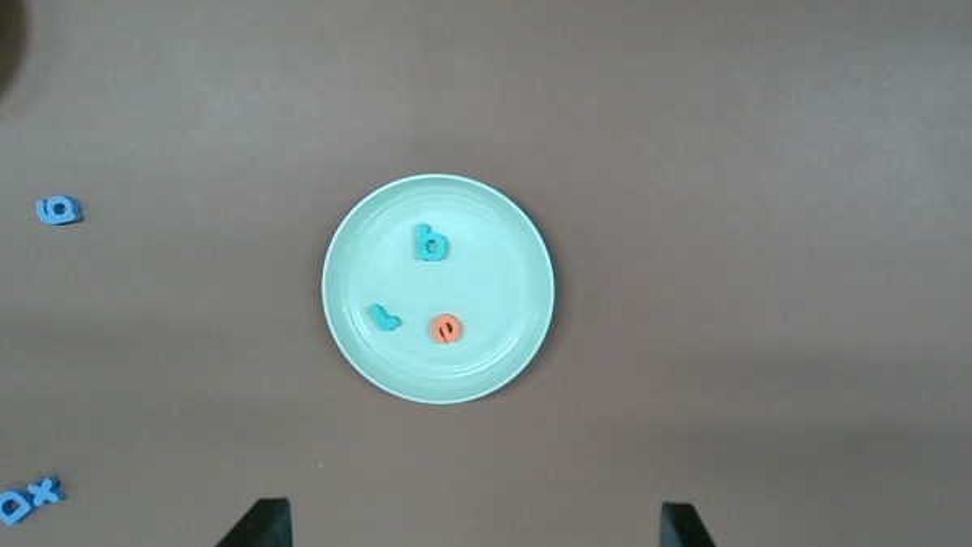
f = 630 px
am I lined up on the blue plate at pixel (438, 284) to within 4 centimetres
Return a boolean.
false
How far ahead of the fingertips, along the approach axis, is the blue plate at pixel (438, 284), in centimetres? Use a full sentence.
Along the gripper's pointing direction, the blue plate at pixel (438, 284) lies ahead of the fingertips by 39.6 centimetres.
